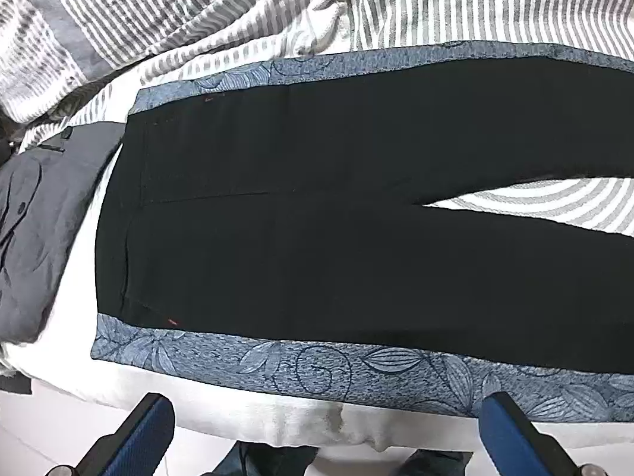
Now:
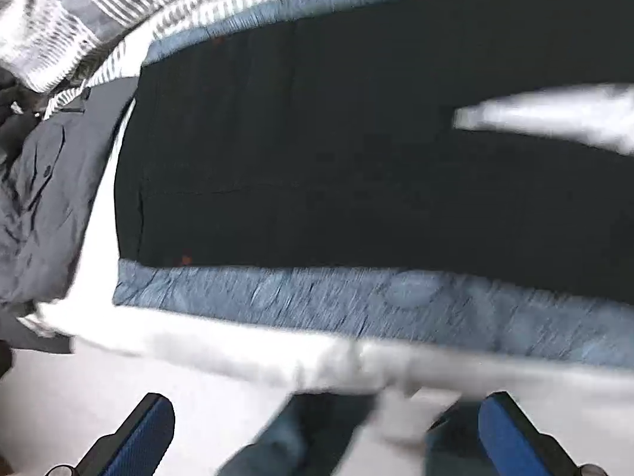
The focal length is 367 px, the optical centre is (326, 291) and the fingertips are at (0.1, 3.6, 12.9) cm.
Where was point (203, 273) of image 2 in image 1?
[190, 337]
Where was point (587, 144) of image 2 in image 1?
[555, 220]
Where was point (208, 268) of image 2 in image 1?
[195, 333]
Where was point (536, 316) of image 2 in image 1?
[507, 377]
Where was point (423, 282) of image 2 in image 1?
[406, 351]
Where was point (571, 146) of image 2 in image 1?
[540, 222]
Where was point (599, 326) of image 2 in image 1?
[561, 384]
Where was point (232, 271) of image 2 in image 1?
[220, 337]
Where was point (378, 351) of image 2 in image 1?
[357, 412]
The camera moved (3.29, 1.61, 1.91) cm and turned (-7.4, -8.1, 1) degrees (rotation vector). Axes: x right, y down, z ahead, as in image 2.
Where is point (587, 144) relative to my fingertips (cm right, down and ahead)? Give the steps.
Match in image 1: (555, 220)
Lens distortion: too large to triangulate
Depth by eye ≈ 18.5 cm
Right of the camera ≈ 17.6 cm
Down from the camera ≈ -9.9 cm
Offset = (right, down, depth) - fingertips = (17.6, -9.9, 18.5) - (0.1, 3.6, 12.9) = (17.5, -13.5, 5.6) cm
Is that point where the fingertips would close? no
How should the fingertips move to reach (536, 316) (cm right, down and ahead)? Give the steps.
Match in image 1: (507, 377)
Lens distortion: too large to triangulate
Depth by eye ≈ 22.0 cm
Right of the camera ≈ 14.4 cm
Down from the camera ≈ 1.7 cm
Offset = (right, down, depth) - fingertips = (14.4, 1.7, 22.0) - (0.1, 3.6, 12.9) = (14.3, -1.9, 9.1) cm
Is that point where the fingertips would close? no
